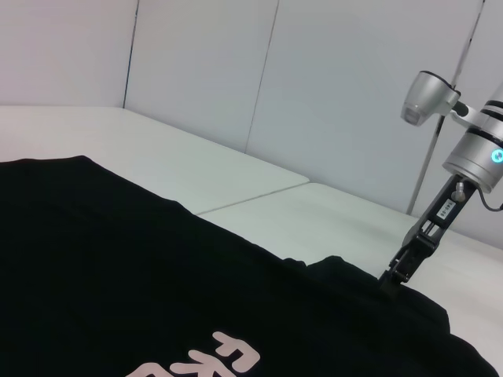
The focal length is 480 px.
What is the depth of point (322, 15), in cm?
95.1
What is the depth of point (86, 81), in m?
1.136
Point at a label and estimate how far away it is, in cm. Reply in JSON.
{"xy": [449, 204], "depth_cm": 52.4}
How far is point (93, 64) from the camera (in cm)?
113.4
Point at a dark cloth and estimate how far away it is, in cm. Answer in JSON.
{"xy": [119, 282], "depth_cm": 45.9}
